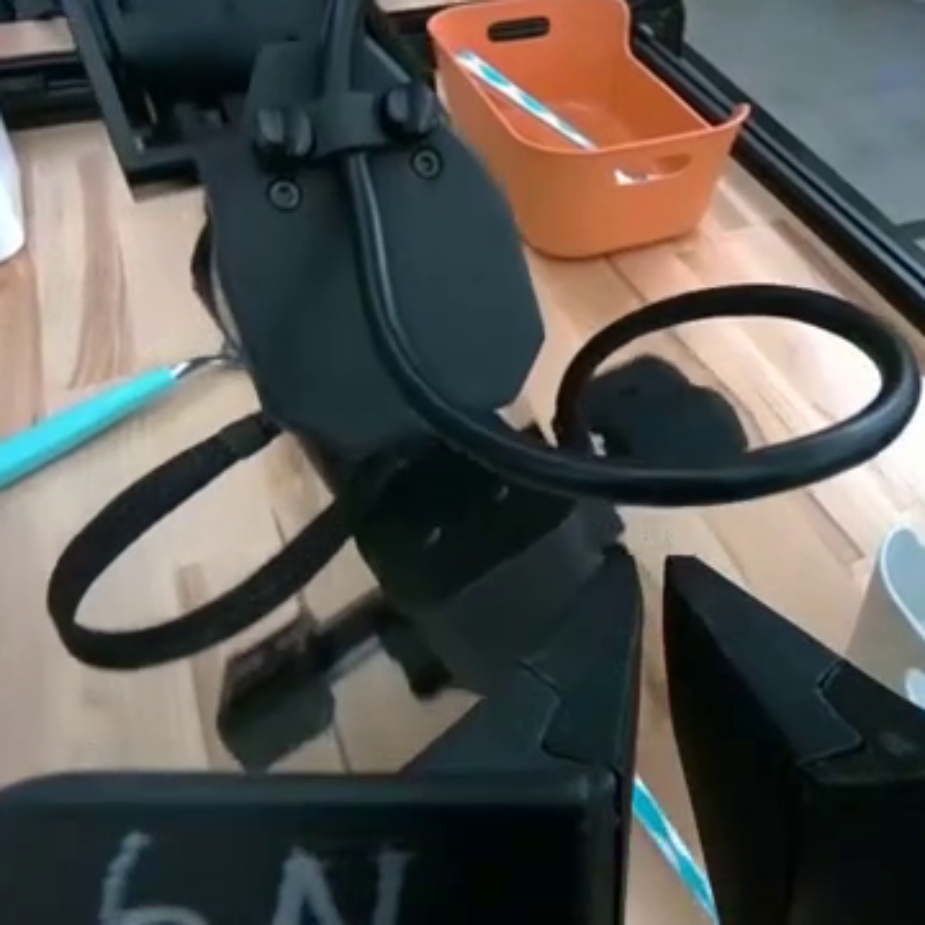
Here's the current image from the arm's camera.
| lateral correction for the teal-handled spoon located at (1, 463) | left |
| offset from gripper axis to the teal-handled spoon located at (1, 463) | 0.265 m to the left and 0.074 m down |
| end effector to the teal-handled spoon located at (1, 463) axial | 0.240 m |
